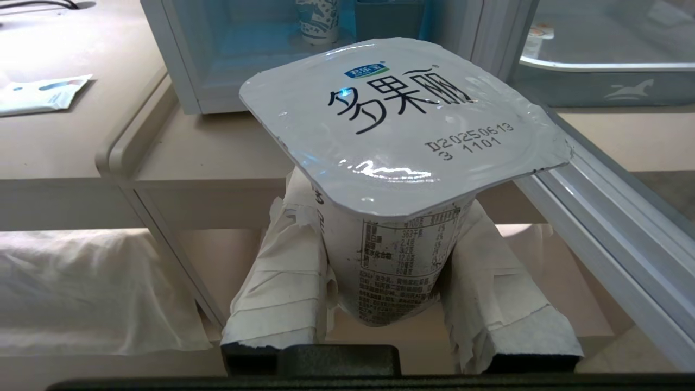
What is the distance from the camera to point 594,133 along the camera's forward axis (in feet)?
1.473

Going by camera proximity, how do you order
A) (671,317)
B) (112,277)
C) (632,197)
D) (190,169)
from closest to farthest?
(671,317), (632,197), (190,169), (112,277)

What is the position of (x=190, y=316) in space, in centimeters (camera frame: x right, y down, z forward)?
(-34.5, 26.5, 77.1)

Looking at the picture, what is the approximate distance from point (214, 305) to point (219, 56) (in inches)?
17.28

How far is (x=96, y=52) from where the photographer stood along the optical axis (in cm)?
64.0

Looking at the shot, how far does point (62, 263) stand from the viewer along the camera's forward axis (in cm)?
72.3

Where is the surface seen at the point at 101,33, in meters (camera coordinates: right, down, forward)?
(-0.498, -0.330, 0.709)

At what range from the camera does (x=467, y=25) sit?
37.7 cm

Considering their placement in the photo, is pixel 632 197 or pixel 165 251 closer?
pixel 632 197

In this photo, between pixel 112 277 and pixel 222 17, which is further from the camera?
pixel 112 277

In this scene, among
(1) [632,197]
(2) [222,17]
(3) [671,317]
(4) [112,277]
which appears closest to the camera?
(3) [671,317]

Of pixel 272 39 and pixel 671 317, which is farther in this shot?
pixel 272 39

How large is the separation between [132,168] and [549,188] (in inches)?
17.49

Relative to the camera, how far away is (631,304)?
0.810 ft

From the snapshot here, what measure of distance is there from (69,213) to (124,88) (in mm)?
211

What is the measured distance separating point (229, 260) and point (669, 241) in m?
0.672

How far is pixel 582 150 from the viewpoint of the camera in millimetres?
310

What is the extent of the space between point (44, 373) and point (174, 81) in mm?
899

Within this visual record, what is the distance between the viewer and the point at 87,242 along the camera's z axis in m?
0.722

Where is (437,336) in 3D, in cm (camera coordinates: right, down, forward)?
(19.6, 30.6, 76.5)

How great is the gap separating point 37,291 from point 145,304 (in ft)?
0.781

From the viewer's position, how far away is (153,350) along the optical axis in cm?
77.7

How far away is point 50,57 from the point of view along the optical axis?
63.0 cm
